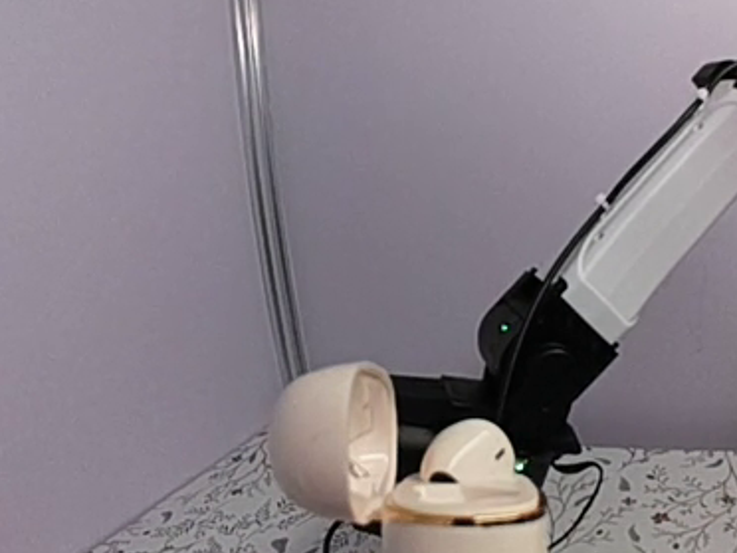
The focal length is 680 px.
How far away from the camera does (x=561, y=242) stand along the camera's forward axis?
0.773 m

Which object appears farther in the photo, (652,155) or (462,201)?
(462,201)

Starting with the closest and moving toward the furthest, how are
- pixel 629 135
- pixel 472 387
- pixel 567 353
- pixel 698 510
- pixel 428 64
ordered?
pixel 567 353
pixel 472 387
pixel 698 510
pixel 629 135
pixel 428 64

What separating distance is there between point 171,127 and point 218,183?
0.364 feet

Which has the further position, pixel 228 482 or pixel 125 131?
pixel 228 482

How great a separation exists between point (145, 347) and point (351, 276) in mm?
302

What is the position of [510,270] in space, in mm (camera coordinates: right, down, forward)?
(174, -7, 816)

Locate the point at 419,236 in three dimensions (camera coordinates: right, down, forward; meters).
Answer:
(0.065, -0.051, 0.867)

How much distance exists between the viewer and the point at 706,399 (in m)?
0.726

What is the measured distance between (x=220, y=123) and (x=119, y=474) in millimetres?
471

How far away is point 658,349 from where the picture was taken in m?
0.743

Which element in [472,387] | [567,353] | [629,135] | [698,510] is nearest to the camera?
[567,353]

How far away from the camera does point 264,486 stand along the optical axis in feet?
2.585

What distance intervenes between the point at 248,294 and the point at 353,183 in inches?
8.52

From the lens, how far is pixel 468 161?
809 mm

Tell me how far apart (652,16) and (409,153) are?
34.4 centimetres

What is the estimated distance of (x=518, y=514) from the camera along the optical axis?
7.7 centimetres

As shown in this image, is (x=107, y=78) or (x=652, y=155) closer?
(x=652, y=155)

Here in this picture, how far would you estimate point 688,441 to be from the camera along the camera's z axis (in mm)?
749

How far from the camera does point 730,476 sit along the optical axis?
0.624 metres

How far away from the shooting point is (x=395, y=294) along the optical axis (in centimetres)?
90.7

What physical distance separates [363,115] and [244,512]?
1.678 ft

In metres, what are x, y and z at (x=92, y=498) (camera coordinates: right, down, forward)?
(-0.315, 0.246, 0.693)
